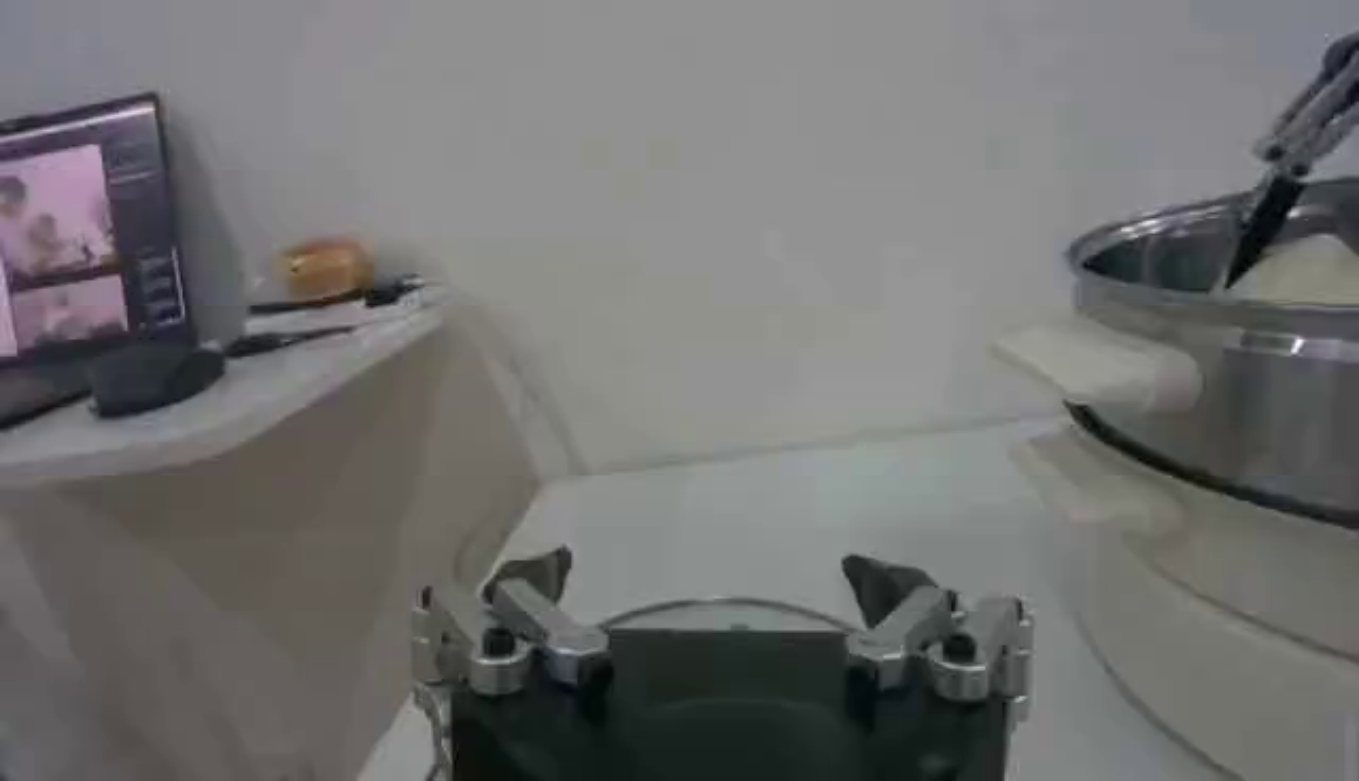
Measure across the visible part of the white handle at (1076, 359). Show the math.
Actual span ~ 8.7 cm
Opposite edges: (1006, 337), (1196, 398)
Apparent span = sqrt((1196 - 1006)**2 + (398 - 337)**2) = 200 px
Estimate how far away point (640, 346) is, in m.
0.712
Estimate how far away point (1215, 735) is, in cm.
30.3
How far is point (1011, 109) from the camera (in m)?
0.595
